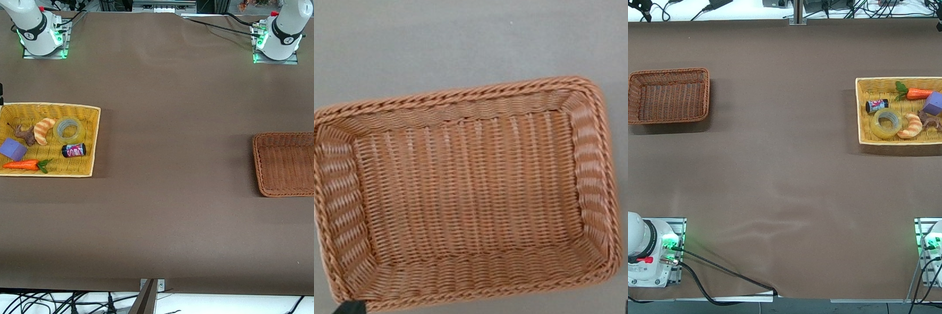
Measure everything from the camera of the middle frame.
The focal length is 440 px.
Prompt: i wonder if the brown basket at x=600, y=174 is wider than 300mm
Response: no

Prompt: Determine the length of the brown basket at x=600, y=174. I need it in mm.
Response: 340

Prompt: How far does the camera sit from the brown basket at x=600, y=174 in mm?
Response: 503

